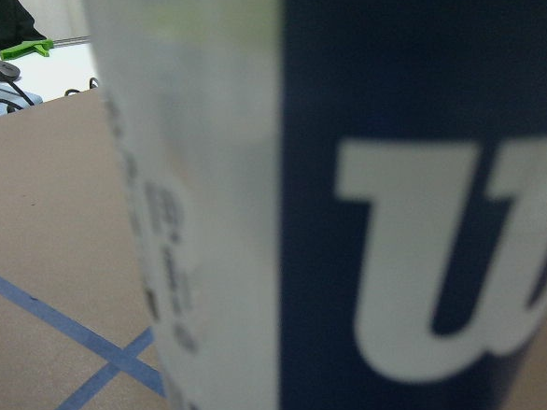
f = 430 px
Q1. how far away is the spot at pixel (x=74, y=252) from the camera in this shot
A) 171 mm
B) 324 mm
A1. B

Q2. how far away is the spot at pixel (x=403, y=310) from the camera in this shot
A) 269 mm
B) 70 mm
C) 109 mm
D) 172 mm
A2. C

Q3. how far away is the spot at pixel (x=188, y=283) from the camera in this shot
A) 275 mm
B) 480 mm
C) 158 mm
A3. C

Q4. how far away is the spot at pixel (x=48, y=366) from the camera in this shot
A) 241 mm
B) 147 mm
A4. A

